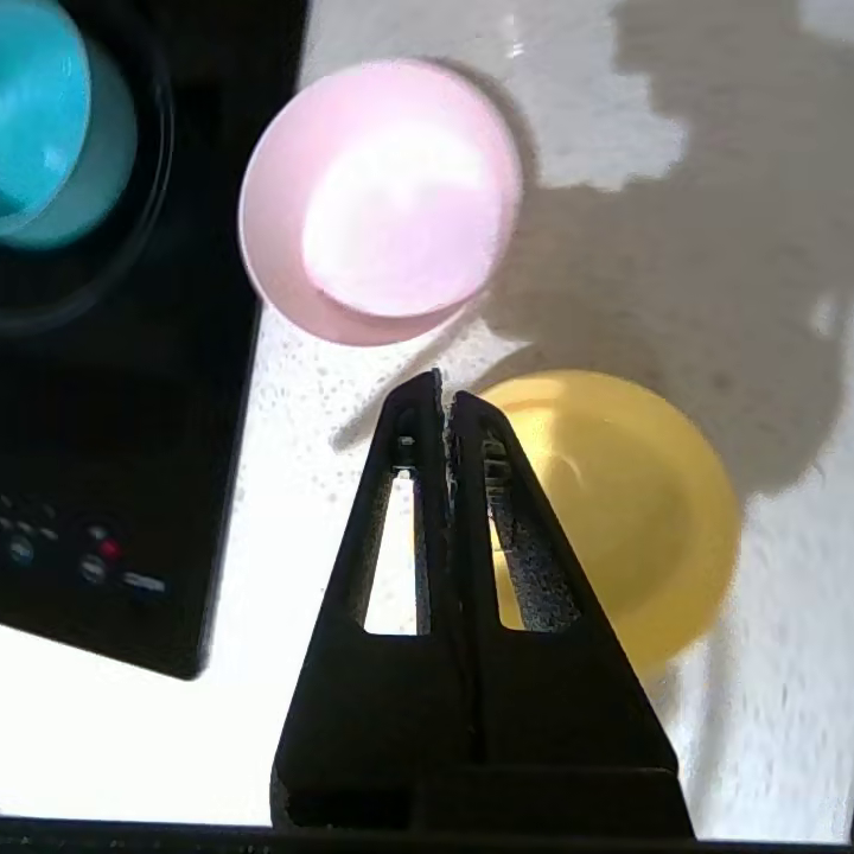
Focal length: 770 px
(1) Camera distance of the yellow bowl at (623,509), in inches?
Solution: 11.6
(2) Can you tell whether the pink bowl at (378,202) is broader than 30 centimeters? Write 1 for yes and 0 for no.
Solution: 0
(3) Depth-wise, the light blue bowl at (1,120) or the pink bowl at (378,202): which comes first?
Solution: pink bowl
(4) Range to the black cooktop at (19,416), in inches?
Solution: 16.5
